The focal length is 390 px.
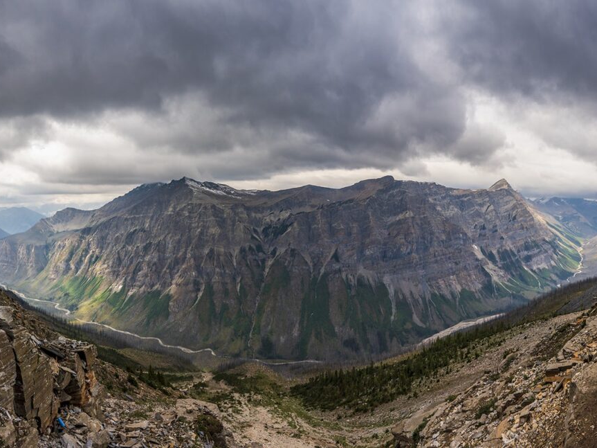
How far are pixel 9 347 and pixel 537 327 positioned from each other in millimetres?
71430

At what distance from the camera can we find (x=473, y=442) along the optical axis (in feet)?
72.4

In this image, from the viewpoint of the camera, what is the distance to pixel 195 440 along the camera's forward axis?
28361mm

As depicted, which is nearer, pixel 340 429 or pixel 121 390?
pixel 121 390

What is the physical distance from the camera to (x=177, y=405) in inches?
1717

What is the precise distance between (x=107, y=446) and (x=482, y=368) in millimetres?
52157

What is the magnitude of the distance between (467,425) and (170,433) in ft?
64.1

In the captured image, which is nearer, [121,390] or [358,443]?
[121,390]

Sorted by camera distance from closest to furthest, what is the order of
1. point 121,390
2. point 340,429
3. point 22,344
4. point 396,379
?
point 22,344 < point 121,390 < point 340,429 < point 396,379

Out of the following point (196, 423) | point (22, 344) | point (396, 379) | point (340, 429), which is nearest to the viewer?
point (22, 344)

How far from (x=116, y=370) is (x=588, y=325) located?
4959 cm

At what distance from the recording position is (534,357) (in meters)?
31.0

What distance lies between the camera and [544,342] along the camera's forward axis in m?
39.4

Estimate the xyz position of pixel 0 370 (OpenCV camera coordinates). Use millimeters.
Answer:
(-13017, 6308, 15884)

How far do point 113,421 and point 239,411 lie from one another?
33461 millimetres

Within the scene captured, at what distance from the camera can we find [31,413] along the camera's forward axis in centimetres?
1717

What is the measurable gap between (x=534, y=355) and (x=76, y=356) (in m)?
34.3

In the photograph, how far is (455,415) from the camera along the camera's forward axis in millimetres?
28818

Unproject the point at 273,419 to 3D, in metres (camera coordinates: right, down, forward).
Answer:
(-4.06, 28.41, 56.94)

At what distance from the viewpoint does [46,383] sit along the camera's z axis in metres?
18.6

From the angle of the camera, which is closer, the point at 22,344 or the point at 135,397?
the point at 22,344

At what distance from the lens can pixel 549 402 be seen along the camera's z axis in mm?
18967

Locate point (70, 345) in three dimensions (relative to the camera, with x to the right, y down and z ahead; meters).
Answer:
(-17.26, 9.07, 27.86)
